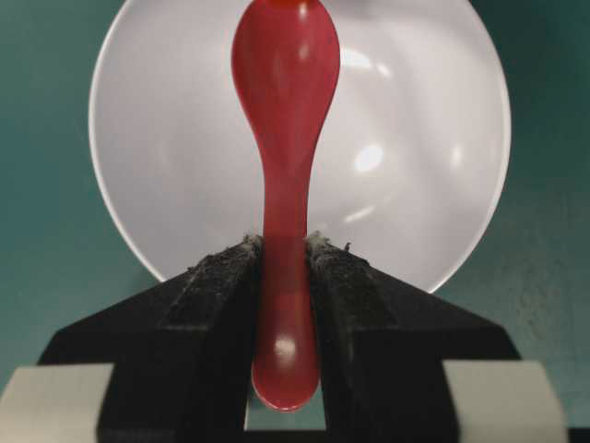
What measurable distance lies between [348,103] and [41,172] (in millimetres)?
163

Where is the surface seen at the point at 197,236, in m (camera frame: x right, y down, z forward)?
(-0.040, 0.003, 0.255)

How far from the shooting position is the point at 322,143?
26.7 centimetres

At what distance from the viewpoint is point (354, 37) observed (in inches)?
9.84

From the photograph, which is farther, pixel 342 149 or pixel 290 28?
pixel 342 149

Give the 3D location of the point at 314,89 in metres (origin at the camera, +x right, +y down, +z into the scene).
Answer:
(0.007, -0.039, 0.168)

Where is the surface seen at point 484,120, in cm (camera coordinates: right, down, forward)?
(6.8, -3.8, 21.1)

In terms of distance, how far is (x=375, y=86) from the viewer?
25.4 centimetres

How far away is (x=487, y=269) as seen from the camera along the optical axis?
284 mm

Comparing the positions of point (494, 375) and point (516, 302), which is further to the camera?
point (516, 302)

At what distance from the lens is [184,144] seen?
0.849ft

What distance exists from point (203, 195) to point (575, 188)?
0.165 metres

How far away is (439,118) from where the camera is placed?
235 millimetres

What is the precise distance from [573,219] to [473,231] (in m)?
0.086

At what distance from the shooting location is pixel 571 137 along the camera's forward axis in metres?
0.258

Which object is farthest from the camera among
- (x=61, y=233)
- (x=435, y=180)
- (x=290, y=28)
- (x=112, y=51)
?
(x=61, y=233)

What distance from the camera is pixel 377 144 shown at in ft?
0.856

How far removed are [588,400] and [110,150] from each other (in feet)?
0.832

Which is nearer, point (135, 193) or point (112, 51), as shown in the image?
point (112, 51)

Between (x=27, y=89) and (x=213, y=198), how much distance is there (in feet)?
0.378

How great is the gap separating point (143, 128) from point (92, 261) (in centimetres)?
11.0

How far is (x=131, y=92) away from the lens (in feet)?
0.751

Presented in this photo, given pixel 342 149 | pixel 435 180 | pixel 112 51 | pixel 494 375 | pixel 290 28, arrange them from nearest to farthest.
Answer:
pixel 494 375
pixel 290 28
pixel 112 51
pixel 435 180
pixel 342 149
